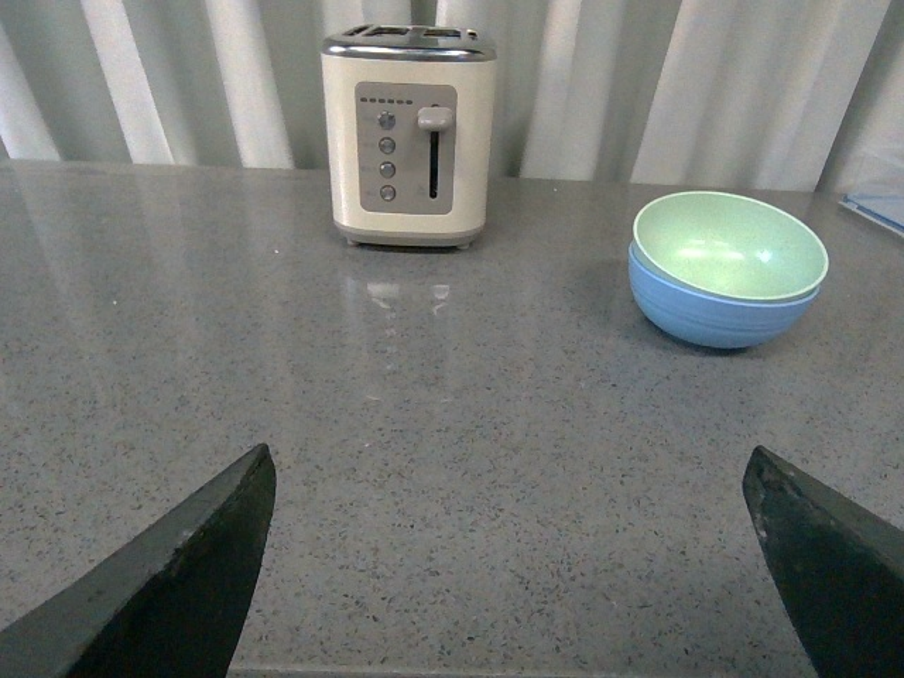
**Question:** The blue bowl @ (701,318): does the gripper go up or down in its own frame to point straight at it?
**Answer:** down

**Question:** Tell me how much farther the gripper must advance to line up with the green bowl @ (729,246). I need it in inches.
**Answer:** 14.2

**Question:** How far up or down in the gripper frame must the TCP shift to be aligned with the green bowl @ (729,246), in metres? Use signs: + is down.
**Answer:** 0.089

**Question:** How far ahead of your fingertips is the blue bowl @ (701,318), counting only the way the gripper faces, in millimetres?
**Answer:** 264

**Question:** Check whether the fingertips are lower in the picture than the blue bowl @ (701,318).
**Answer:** yes

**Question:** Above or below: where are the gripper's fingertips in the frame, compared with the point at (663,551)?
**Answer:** above

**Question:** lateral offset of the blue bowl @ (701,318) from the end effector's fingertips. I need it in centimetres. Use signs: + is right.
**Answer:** 16.2

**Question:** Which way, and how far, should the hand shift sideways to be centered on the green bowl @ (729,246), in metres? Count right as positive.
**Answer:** 0.219

